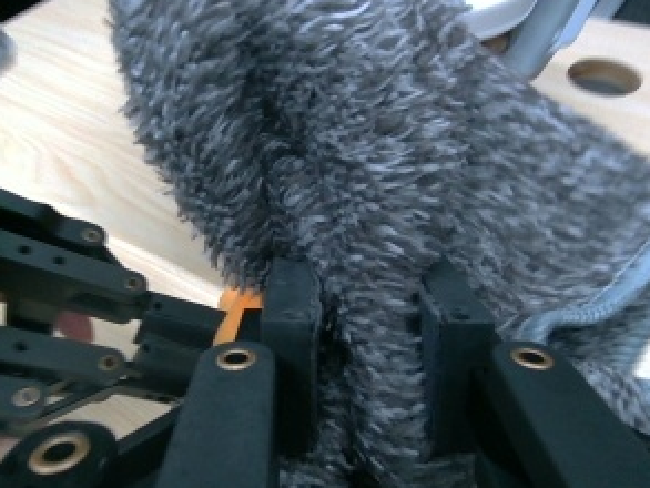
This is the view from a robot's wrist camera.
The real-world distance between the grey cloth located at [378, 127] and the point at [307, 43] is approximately 0.8 inches.
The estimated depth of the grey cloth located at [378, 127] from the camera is 3.4 inches.
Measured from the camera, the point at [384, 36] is 3.3 inches away.
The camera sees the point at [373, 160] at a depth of 3.4 inches.
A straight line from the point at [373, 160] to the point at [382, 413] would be 1.8 inches long.
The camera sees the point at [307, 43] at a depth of 3.3 inches.
